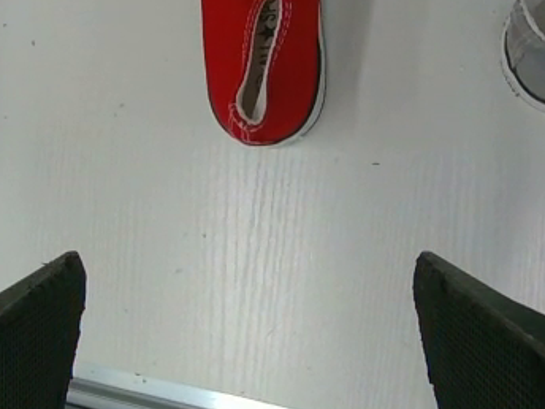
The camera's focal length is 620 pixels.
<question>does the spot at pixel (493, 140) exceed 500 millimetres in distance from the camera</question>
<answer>no</answer>
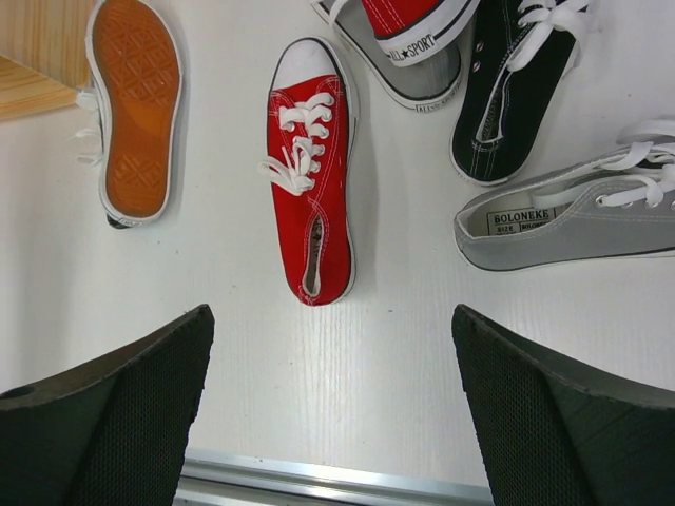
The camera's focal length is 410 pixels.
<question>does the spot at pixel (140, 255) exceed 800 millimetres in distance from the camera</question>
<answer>no</answer>
